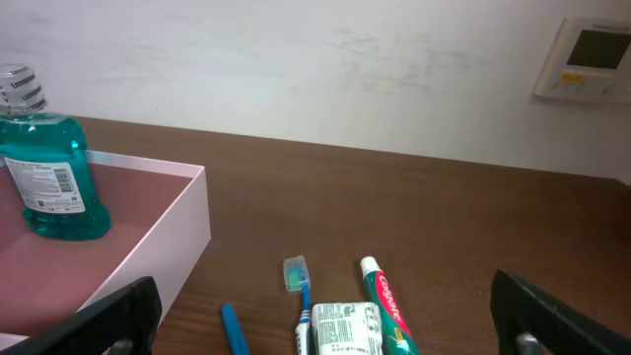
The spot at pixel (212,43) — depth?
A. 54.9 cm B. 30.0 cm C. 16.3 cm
A
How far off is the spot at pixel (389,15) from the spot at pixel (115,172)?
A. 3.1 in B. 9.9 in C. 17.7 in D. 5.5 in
C
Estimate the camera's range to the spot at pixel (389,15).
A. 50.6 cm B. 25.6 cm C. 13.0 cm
A
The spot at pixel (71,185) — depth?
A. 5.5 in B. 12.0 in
B
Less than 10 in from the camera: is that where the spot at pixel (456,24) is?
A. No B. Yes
A
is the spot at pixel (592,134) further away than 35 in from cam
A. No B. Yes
A
